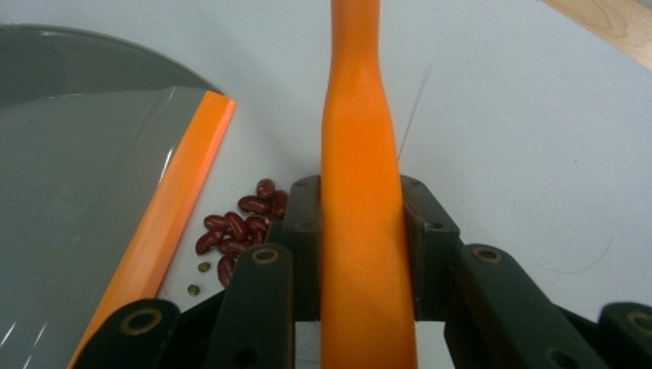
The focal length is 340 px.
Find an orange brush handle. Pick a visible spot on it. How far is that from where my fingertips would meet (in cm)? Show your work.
Where the fingertips would meet: at (351, 203), depth: about 11.2 cm
Orange brush handle: at (368, 319), depth: about 7.5 cm
Forward = object depth - fingertip depth = 7.5 - 11.2 = -3.7 cm
Right of the fingertips: about 0.1 cm
Down from the fingertips: about 2.4 cm
Straight-line distance = sqrt(forward^2 + right^2 + down^2) = sqrt((-3.7)^2 + 0.1^2 + 2.4^2) = 4.4 cm
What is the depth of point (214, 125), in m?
0.171
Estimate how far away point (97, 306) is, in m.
0.138
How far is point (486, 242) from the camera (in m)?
0.158
